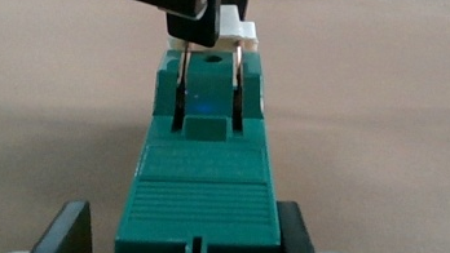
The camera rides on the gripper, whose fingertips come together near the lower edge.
Measured at the fingertips, my distance to the narrow dark-green rectangular load switch seen at 197,183 is 1.0 inches.
